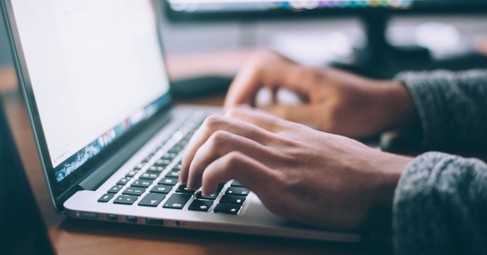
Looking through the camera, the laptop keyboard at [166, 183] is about 19.3 inches away.
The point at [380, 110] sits 24.4 inches from the camera.
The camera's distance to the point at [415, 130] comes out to 24.3 inches.
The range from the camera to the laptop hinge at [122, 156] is 21.7 inches.
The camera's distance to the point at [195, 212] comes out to 17.7 inches.
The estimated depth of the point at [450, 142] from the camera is 23.3 inches.
